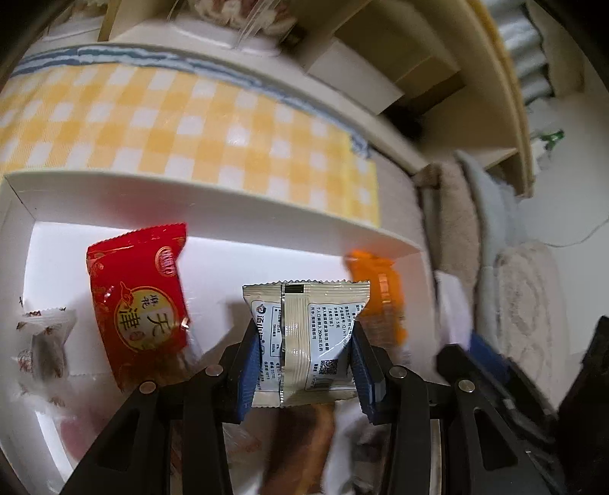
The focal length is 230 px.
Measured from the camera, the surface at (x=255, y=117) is 15cm away.
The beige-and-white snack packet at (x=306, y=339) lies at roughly 10cm from the camera.
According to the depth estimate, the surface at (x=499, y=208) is 27cm from the camera.
